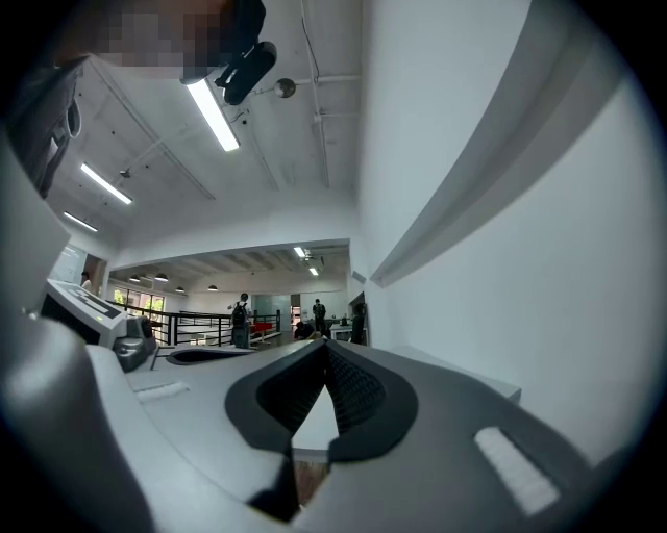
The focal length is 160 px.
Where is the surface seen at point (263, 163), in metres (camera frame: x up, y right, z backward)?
(1.584, -1.068, -2.103)

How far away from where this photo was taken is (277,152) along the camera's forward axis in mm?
1980

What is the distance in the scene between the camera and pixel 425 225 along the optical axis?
760 mm

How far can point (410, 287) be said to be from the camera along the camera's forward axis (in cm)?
118.3

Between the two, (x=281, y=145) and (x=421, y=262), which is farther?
(x=281, y=145)

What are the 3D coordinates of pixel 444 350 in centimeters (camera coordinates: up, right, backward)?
(-48.5, 63.9, -70.7)

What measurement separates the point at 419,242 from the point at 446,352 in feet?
2.274

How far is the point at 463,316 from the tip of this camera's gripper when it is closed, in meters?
0.806

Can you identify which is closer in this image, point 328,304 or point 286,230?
point 286,230

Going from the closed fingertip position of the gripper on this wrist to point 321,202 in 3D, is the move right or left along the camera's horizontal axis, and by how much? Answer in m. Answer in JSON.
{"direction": "left", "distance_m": 0.157}

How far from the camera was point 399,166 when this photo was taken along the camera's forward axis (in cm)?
77.6

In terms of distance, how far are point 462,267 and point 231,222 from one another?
3.244 meters

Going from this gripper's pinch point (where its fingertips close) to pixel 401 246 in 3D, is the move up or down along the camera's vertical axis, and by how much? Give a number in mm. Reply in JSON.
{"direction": "up", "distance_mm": 180}

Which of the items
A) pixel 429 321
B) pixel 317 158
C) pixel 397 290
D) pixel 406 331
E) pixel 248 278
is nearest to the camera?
pixel 429 321

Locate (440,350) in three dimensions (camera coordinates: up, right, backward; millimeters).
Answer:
(-506, 642, -746)

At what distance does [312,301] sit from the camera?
5.801 meters

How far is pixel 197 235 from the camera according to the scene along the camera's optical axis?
8.439 feet

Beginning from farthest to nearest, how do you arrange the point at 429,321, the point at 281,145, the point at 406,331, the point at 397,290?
the point at 281,145 > the point at 397,290 > the point at 406,331 > the point at 429,321

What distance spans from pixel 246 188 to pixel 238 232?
0.943 m

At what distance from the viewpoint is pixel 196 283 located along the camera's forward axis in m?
5.457

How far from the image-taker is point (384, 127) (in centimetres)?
85.1

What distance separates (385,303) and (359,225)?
123.2 centimetres

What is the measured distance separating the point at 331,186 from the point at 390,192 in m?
1.840

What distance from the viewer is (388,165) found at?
36.83 inches

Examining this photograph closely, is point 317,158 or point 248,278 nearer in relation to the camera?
point 317,158

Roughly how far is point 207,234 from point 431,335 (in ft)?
11.906

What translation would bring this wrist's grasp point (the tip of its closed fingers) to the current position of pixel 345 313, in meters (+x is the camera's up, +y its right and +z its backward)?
(-1.808, 0.543, -5.629)
